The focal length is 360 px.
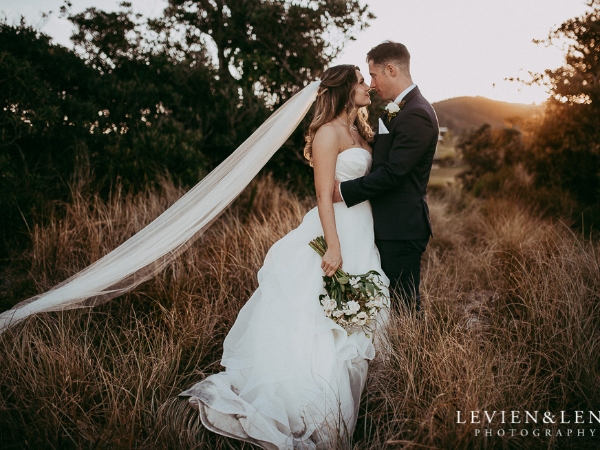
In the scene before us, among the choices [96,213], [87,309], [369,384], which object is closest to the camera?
[369,384]

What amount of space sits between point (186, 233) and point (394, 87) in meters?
2.23

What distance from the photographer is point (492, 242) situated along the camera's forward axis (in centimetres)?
513

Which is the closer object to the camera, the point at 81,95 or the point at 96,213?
the point at 96,213

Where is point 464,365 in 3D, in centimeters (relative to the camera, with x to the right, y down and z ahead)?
(112, 96, 243)

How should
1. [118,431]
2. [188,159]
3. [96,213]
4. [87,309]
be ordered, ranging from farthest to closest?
[188,159]
[96,213]
[87,309]
[118,431]

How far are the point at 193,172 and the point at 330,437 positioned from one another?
4595 mm

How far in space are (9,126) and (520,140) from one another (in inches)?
435

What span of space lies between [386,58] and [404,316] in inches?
81.9

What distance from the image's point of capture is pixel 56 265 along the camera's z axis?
4.17m

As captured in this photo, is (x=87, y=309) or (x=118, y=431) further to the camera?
(x=87, y=309)

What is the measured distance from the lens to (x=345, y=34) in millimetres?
6649

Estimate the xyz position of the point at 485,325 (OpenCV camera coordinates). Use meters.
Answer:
(1.72, 0.93, 3.31)

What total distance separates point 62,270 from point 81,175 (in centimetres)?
161

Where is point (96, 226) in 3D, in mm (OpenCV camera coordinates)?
(-2594, 21, 4528)

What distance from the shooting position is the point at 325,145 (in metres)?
2.68

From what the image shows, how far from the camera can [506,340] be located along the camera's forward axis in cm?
305

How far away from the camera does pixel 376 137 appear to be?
9.90 ft

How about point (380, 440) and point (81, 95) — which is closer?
point (380, 440)

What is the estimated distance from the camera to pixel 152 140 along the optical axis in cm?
547

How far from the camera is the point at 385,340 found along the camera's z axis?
9.09 feet

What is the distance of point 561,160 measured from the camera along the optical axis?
6.98 meters

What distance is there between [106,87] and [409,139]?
203 inches
